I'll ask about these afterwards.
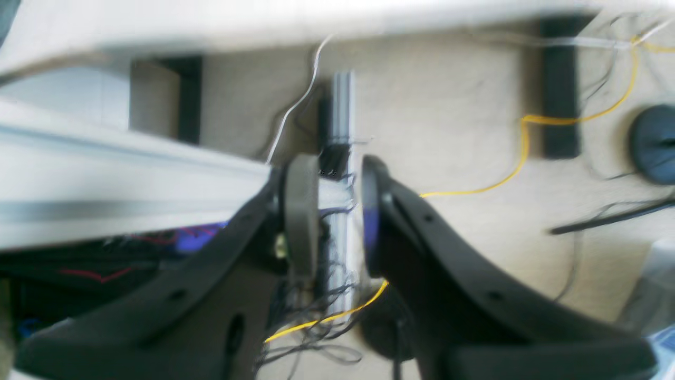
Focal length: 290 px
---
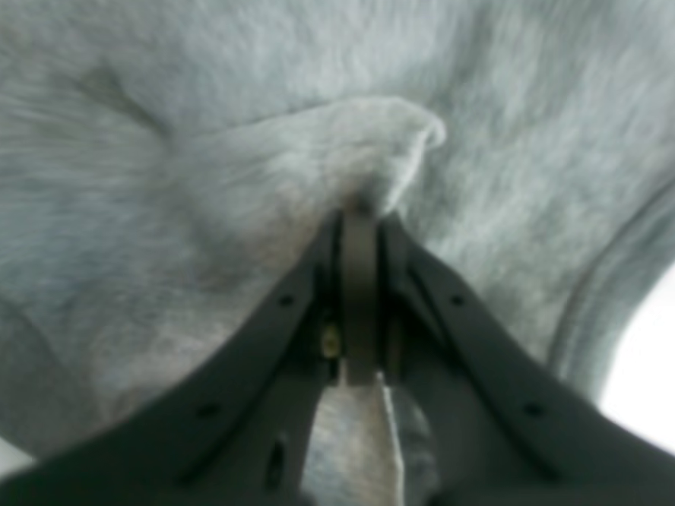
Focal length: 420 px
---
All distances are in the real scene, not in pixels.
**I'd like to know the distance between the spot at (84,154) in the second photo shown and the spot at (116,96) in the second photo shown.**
0.022 m

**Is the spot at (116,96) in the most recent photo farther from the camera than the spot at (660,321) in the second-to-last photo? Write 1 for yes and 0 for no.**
0

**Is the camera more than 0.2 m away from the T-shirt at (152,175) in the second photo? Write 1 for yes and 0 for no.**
0

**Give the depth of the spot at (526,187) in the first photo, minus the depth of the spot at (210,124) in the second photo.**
0.734 m

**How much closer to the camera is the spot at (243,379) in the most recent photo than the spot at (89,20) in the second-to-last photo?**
0.135 m

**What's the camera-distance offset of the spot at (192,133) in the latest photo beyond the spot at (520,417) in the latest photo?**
0.089 m

